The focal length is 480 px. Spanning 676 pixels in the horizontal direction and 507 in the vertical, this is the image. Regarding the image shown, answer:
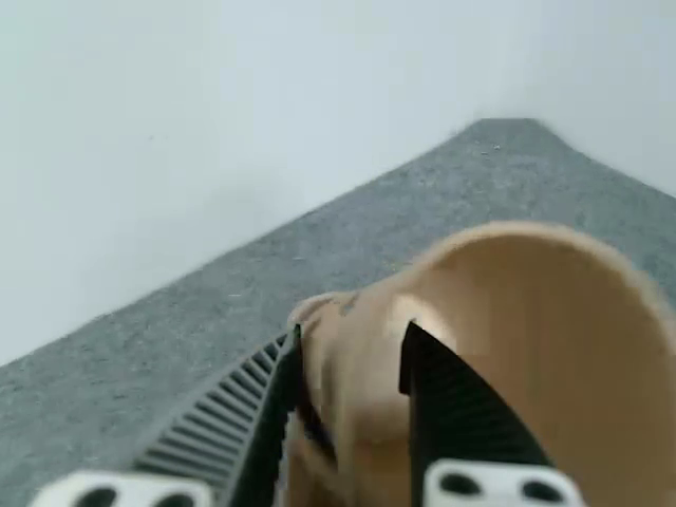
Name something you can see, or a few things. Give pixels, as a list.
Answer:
- cup (528,317)

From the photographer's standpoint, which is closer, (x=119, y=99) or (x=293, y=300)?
(x=119, y=99)

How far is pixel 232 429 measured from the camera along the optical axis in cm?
8.9

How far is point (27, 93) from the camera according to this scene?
26.4 centimetres

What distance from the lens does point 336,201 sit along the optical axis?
1.606 feet

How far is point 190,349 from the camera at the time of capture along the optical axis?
357mm

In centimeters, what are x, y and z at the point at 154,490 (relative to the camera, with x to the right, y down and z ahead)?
(-2.7, 3.5, 7.1)

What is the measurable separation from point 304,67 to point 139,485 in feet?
1.168

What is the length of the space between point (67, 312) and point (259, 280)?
0.145 meters

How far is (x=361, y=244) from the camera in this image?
1.451ft

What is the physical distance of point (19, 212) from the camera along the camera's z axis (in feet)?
0.970

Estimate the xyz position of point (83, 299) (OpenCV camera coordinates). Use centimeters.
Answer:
(-19.0, 3.5, 36.0)

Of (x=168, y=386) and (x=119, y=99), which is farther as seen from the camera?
(x=168, y=386)

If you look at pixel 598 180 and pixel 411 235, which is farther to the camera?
pixel 598 180

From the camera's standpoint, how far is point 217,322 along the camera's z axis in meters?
0.375

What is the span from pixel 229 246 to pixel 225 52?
6.62 inches

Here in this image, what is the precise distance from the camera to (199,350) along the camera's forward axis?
35.6 centimetres

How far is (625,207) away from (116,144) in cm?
45.6
